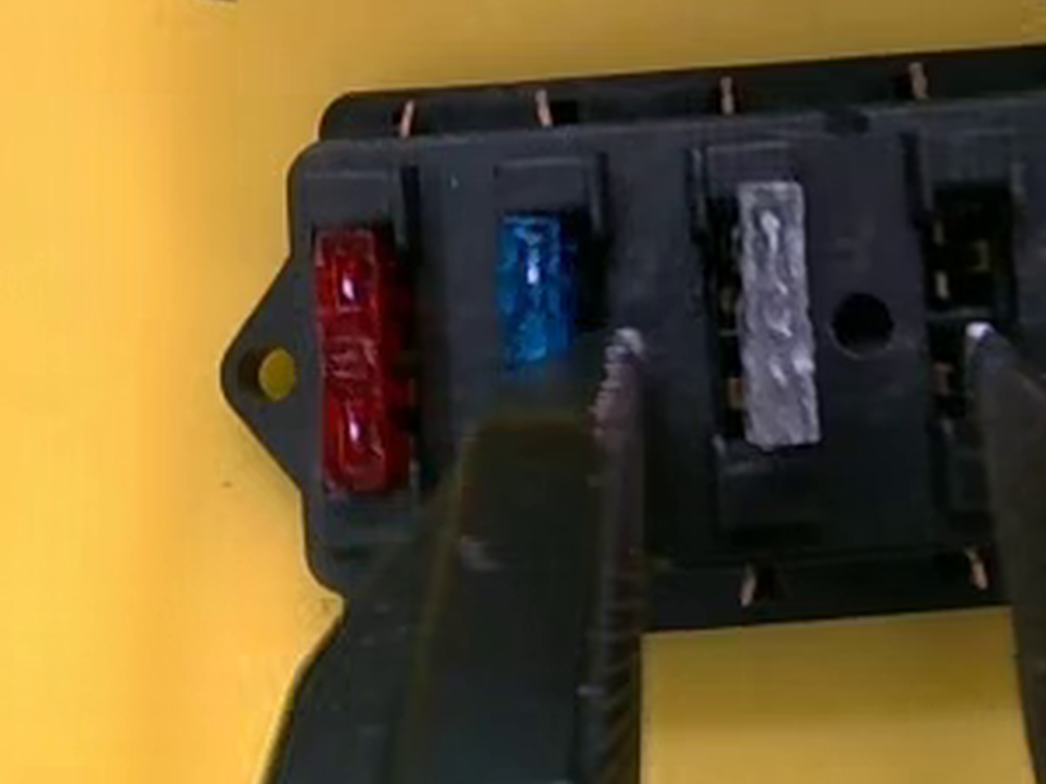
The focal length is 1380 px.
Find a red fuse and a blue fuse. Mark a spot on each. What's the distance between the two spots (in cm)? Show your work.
Red fuse: pixel (362, 316), depth ≈ 10.9 cm
Blue fuse: pixel (533, 243), depth ≈ 11.0 cm
Difference across the image ≈ 1.5 cm
Depth difference = 11.0 - 10.9 = 0.1 cm
Straight-line distance = √(difference across the image² + depth difference²) = √(1.5² + 0.1²) = 1.5 cm
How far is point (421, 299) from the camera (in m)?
0.113
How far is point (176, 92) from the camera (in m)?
0.137
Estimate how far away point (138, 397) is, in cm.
12.9
